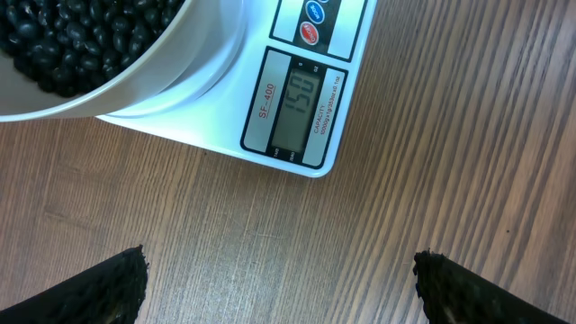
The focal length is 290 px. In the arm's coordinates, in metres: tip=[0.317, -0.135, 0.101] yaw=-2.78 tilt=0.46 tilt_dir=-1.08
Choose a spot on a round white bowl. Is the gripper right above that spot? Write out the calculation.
Round white bowl: at (27, 103)
Going straight down, the gripper lands at: (297, 210)
Offset right in the image ≈ -0.133 m
Offset up in the image ≈ 0.062 m
Image right, in the arm's axes = (cos(yaw), sin(yaw)) = (cos(-2.78), sin(-2.78)) = (-0.935, -0.354)
Image up, in the arm's axes = (-sin(yaw), cos(yaw)) = (0.354, -0.935)
Move = offset right × image right + offset up × image up = -0.133 × (-0.935, -0.354) + 0.062 × (0.354, -0.935) = (0.146, -0.011) m
New position = tip + move = (0.317, -0.135) + (0.146, -0.011) = (0.463, -0.146) m
Distance to move = √(0.146² + (-0.011)²) = 0.146 m
Lined up (within 0.02 m)? 0.146 ≥ 0.02, so no
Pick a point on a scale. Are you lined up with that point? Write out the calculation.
Scale: at (255, 104)
Going straight down, the gripper lands at: (297, 210)
Offset right in the image ≈ -0.027 m
Offset up in the image ≈ 0.070 m
Image right, in the arm's axes = (cos(yaw), sin(yaw)) = (cos(-2.78), sin(-2.78)) = (-0.935, -0.354)
Image up, in the arm's axes = (-sin(yaw), cos(yaw)) = (0.354, -0.935)
Move = offset right × image right + offset up × image up = -0.027 × (-0.935, -0.354) + 0.070 × (0.354, -0.935) = (0.050, -0.056) m
New position = tip + move = (0.317, -0.135) + (0.050, -0.056) = (0.367, -0.191) m
Distance to move = √(0.050² + (-0.056)²) = 0.075 m
Lined up (within 0.02 m)? 0.075 ≥ 0.02, so no
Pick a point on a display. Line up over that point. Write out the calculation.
Display: at (297, 109)
Going straight down, the gripper lands at: (297, 210)
Offset right in the image ≈ 0.000 m
Offset up in the image ≈ 0.068 m
Image right, in the arm's axes = (cos(yaw), sin(yaw)) = (cos(-2.78), sin(-2.78)) = (-0.935, -0.354)
Image up, in the arm's axes = (-sin(yaw), cos(yaw)) = (0.354, -0.935)
Move = offset right × image right + offset up × image up = 0.000 × (-0.935, -0.354) + 0.068 × (0.354, -0.935) = (0.024, -0.064) m
New position = tip + move = (0.317, -0.135) + (0.024, -0.064) = (0.341, -0.199) m
Distance to move = √(0.024² + (-0.064)²) = 0.068 m
Already lined up (within 0.02 m)? 0.068 ≥ 0.02, so no
